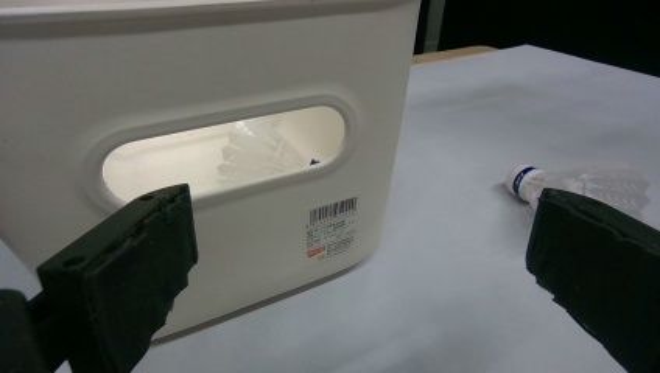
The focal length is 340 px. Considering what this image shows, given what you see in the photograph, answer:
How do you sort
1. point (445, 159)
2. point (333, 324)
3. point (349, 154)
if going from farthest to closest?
point (445, 159) → point (333, 324) → point (349, 154)

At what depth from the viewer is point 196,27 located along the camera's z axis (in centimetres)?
9.3

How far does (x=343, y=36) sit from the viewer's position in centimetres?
11.5

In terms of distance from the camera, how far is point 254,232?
14.4 cm

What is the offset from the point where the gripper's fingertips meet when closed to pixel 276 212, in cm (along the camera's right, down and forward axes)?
(-3.3, 0.4, 3.1)

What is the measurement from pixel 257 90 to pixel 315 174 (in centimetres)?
4.5

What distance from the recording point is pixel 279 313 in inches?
6.95

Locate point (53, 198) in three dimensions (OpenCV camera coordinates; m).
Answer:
(-0.083, 0.004, 0.101)

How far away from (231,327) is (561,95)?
18.85 inches

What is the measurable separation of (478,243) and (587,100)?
339 millimetres

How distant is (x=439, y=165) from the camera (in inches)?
11.64

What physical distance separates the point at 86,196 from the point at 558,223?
0.131 metres

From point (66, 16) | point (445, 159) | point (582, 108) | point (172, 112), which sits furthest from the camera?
point (582, 108)

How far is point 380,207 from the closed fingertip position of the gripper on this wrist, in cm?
6.7

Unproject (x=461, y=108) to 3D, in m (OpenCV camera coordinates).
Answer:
(0.158, -0.093, 0.399)

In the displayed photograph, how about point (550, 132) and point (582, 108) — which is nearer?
point (550, 132)

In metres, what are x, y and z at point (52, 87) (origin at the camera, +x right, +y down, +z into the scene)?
(-0.071, -0.025, 0.086)

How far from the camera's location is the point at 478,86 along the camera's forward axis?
0.463 metres

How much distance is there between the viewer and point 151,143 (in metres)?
0.314

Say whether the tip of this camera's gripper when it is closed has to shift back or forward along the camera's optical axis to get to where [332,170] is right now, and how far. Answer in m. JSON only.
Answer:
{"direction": "forward", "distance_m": 0.033}

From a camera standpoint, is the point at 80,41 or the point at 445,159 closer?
the point at 80,41

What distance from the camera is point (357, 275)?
0.645 feet

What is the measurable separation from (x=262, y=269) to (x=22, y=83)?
0.359 ft

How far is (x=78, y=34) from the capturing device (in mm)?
83

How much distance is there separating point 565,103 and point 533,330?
35.8cm

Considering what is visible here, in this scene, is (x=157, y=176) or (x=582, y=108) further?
(x=582, y=108)

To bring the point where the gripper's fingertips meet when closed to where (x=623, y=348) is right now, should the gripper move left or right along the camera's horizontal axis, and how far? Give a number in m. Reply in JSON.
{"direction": "right", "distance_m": 0.047}
